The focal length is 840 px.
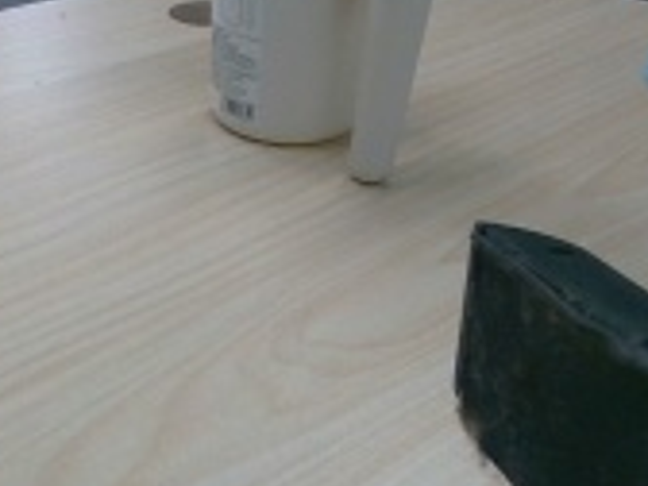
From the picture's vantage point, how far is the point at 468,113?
42.7 centimetres

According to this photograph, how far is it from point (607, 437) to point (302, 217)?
250mm

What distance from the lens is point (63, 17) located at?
0.49 meters

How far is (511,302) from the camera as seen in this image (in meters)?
0.10

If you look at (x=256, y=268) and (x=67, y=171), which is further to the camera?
(x=67, y=171)

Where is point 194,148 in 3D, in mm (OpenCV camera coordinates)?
(-57, -42, 367)

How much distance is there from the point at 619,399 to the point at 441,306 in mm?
213

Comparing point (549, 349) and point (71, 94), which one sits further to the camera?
point (71, 94)

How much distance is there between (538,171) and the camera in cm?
38.3

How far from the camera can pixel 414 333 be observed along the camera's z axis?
0.28 metres

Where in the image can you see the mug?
[306, 9]

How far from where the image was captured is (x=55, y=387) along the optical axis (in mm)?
235

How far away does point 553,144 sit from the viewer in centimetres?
40.6

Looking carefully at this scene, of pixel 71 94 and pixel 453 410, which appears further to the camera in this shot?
pixel 71 94

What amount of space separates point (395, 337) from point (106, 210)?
0.395 feet

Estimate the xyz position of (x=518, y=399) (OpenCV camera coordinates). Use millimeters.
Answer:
(20, 17, 96)

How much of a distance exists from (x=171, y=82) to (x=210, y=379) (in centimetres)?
22.0

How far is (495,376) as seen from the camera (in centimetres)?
10.0
